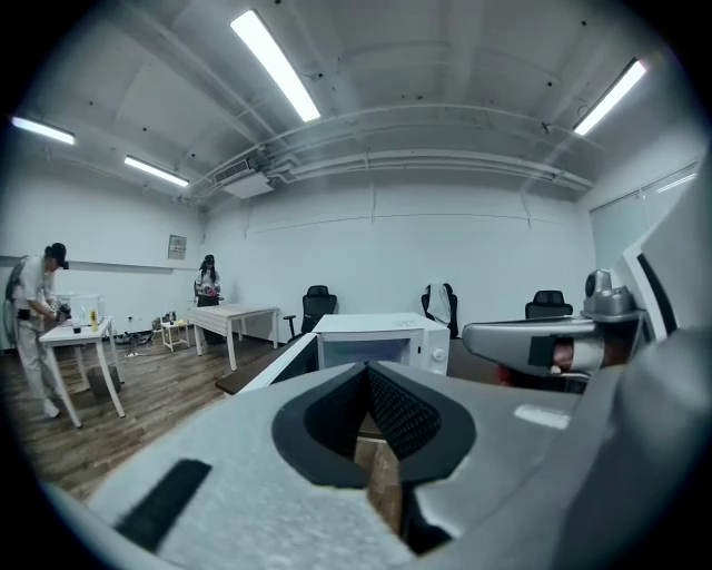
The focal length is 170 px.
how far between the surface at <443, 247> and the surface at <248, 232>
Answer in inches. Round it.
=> 140
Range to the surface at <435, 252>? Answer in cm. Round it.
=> 220
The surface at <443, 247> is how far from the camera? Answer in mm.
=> 2172
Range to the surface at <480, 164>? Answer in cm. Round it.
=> 165
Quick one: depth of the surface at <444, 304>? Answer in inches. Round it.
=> 79
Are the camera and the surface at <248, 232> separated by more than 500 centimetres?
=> No
